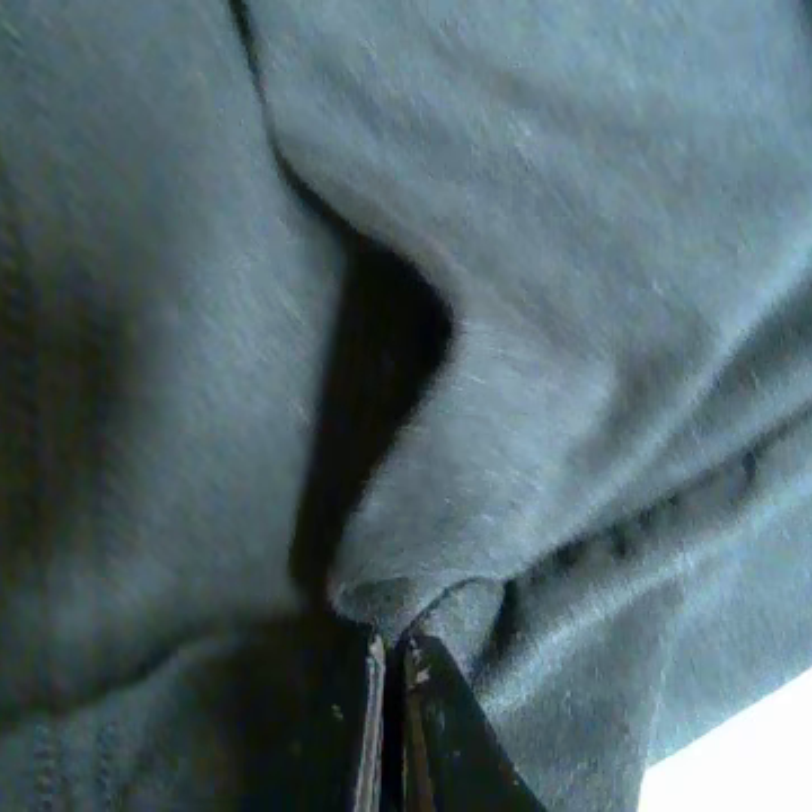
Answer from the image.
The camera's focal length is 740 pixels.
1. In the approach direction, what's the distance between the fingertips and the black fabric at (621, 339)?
Around 3.8 cm to go.
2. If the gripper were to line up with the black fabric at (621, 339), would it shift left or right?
That's right.
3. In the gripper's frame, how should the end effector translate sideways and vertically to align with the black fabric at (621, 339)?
It's 3.6 cm to the right and 3.1 cm up.
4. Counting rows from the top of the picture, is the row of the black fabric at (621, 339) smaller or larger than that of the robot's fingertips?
The row number is smaller for the black fabric at (621, 339).
